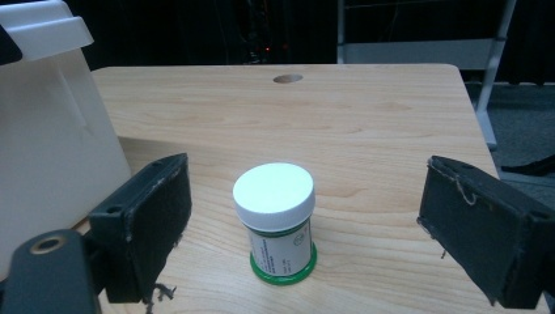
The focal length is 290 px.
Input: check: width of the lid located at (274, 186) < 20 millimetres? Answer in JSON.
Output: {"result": false}
